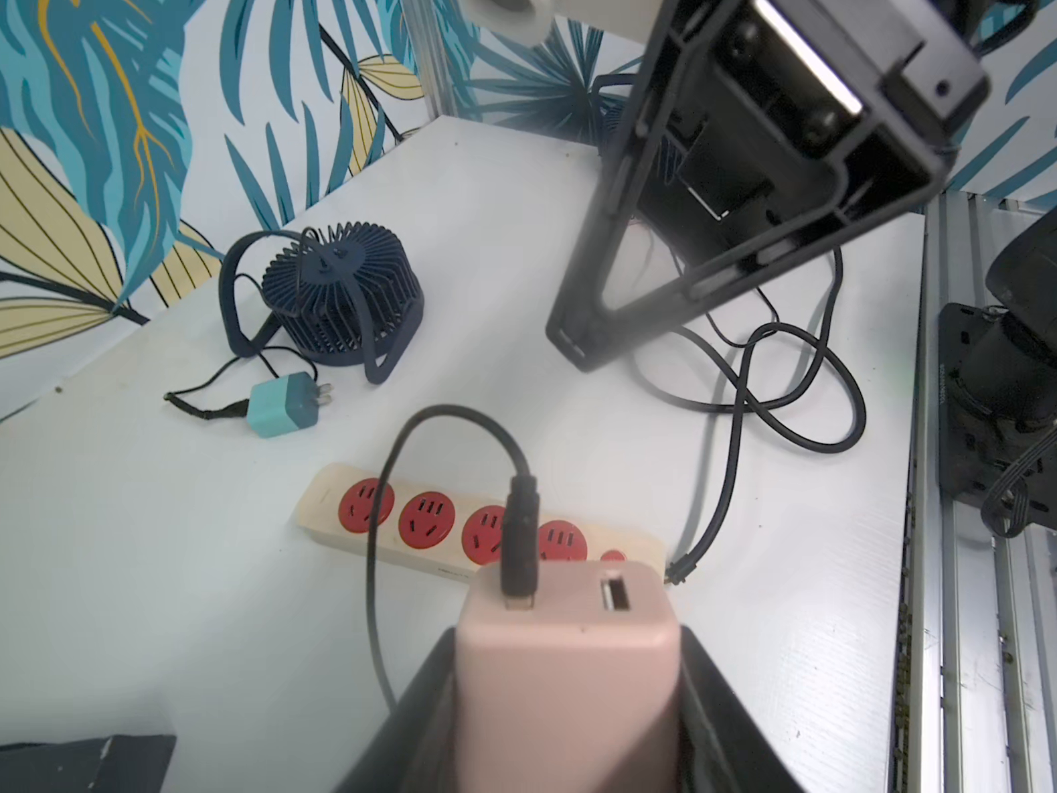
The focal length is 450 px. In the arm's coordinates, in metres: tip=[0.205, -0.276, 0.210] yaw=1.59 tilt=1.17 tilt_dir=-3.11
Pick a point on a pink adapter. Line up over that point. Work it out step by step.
Pink adapter: pixel (566, 677)
Spot straight below the gripper: (564, 642)
Gap right in the image ≈ 0.001 m
Gap up in the image ≈ -0.010 m
Image right, in the arm's axes = (cos(yaw), sin(yaw)) = (cos(1.59), sin(1.59)) = (-0.019, 1.000)
Image up, in the arm's axes = (-sin(yaw), cos(yaw)) = (-1.000, -0.019)
Move = gap right × image right + gap up × image up = 0.001 × (-0.019, 1.000) + (-0.010) × (-1.000, -0.019) = (0.010, 0.001) m
New position = tip + move = (0.205, -0.276) + (0.010, 0.001) = (0.215, -0.275) m
Distance to move = √(0.010² + 0.001²) = 0.010 m
Lined up already (within 0.02 m)? 0.010 < 0.02, so yes
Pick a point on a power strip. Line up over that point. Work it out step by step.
Power strip: pixel (478, 538)
Spot straight below the gripper: (564, 642)
Gap right in the image ≈ -0.060 m
Gap up in the image ≈ 0.094 m
Image right, in the arm's axes = (cos(yaw), sin(yaw)) = (cos(1.59), sin(1.59)) = (-0.019, 1.000)
Image up, in the arm's axes = (-sin(yaw), cos(yaw)) = (-1.000, -0.019)
Move = gap right × image right + gap up × image up = -0.060 × (-0.019, 1.000) + 0.094 × (-1.000, -0.019) = (-0.093, -0.062) m
New position = tip + move = (0.205, -0.276) + (-0.093, -0.062) = (0.112, -0.338) m
Distance to move = √((-0.093)² + (-0.062)²) = 0.112 m
Lined up already (within 0.02 m)? 0.112 ≥ 0.02, so no
